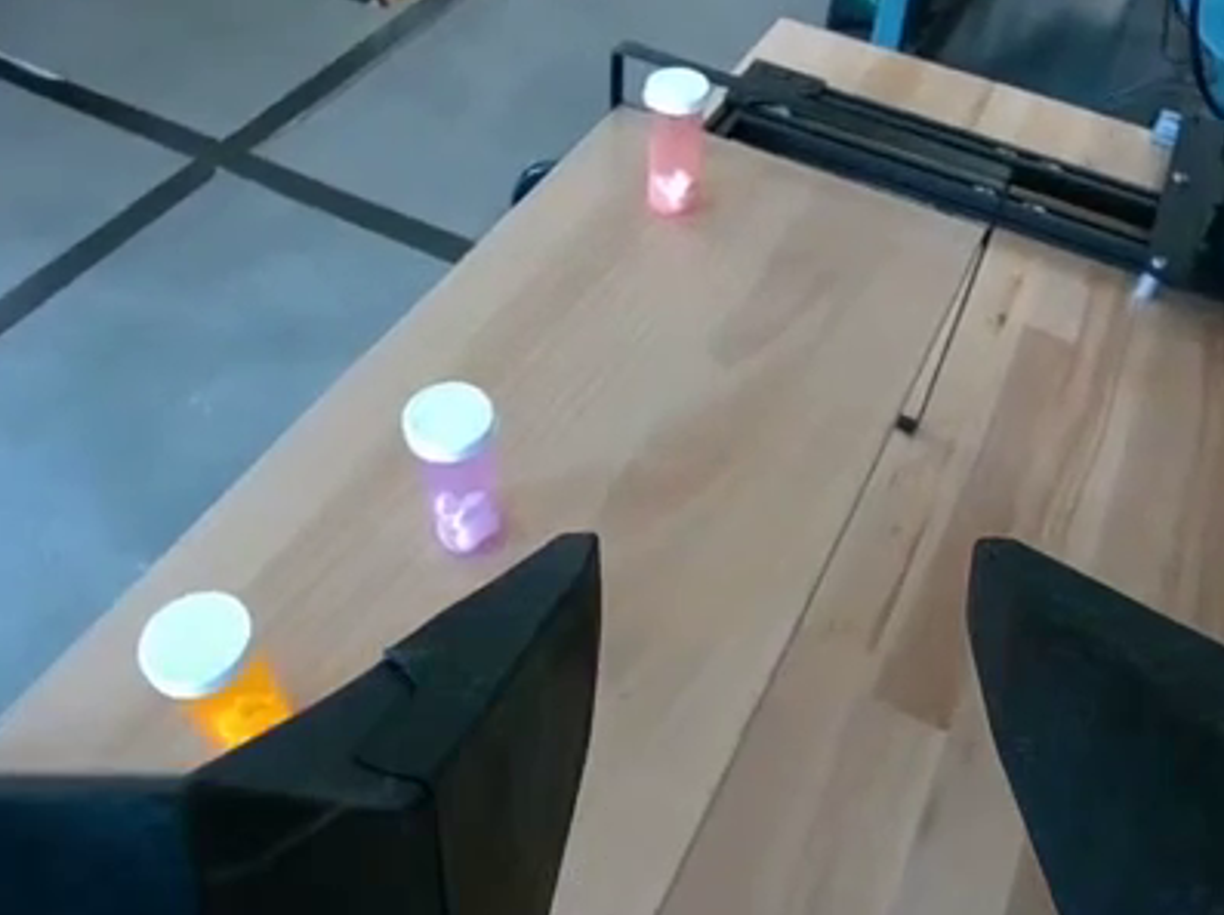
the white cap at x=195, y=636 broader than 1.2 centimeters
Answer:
Yes
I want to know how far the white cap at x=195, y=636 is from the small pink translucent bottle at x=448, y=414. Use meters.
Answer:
0.09 meters
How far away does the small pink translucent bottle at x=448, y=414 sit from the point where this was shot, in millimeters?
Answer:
299 millimeters
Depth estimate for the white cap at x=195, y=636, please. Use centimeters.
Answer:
25 centimeters
